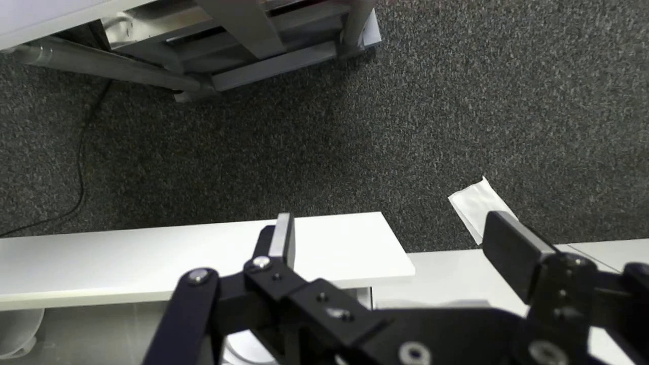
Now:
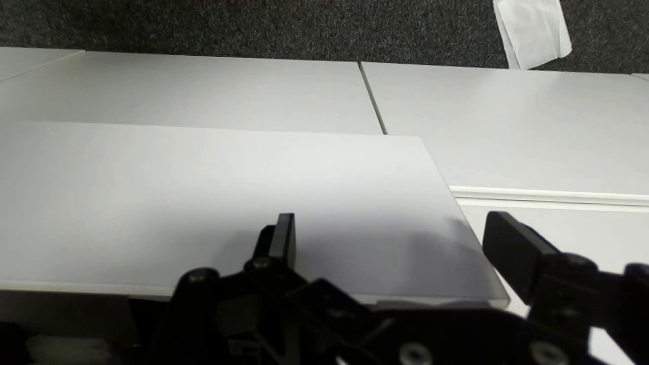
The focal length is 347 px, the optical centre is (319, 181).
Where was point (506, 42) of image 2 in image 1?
[466, 223]
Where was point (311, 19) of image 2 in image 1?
hidden
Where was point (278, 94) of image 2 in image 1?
hidden
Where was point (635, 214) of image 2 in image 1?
out of view
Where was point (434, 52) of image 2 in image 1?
[413, 236]
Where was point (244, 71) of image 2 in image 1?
hidden
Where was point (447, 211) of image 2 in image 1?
out of view
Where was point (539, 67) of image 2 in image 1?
hidden
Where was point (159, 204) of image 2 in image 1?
out of view
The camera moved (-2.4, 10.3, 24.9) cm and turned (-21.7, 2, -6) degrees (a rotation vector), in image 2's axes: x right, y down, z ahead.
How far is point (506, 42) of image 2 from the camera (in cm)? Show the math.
Match in image 1: (466, 223)
Lens distortion: small
Without the rotation = (466, 223) rotated by (21.7, -2, 6) degrees = (456, 105)
Disparity in y = 105 - 42 = 63 px
Pixels from centre = 105 - 181 = -76 px
Depth = (focal length * move down - pixels from centre * move ahead) / disparity = (347 * 10.3 - (-76) * 24.9) / 63 = (3574.1 - (-1892.4)) / 63 = 5466.5 / 63 = 86.8 cm
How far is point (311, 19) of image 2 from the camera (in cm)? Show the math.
Match in image 1: hidden, so can't triangulate
Depth by eye ~ 85.3 cm
